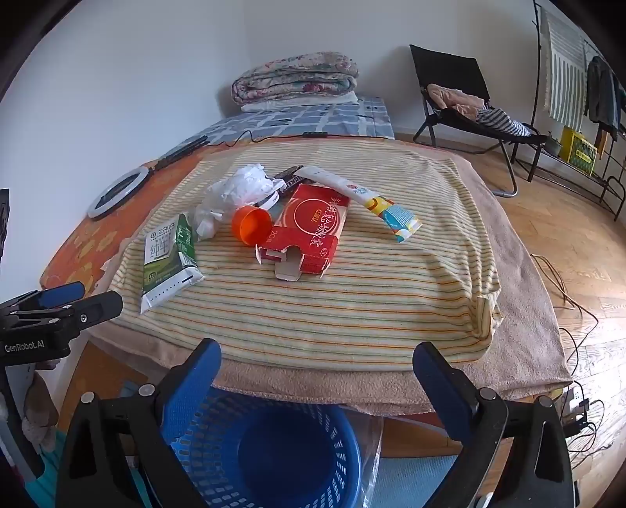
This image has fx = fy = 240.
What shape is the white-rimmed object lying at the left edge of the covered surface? A ring with a handle
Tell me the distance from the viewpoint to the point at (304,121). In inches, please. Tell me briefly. About 32.4 inches from the camera.
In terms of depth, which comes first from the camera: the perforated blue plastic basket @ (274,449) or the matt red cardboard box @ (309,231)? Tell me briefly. The matt red cardboard box is the nearer one.
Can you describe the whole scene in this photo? Several pieces of packaging and other small items lie in a group on a striped cloth, with robot grippers and a blue basket in the foreground. Behind them are folded bedding, a dark folding chair and a rack with fabric hanging on it. The room has pale walls and a wooden floor.
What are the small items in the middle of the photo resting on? They are resting on a pale striped cloth spread over a larger pinkish-brown cover.
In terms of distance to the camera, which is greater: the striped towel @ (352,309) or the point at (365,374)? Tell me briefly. The striped towel @ (352,309) is further away.
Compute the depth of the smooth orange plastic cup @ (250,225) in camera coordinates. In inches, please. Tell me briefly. Approximately 10.7 inches.
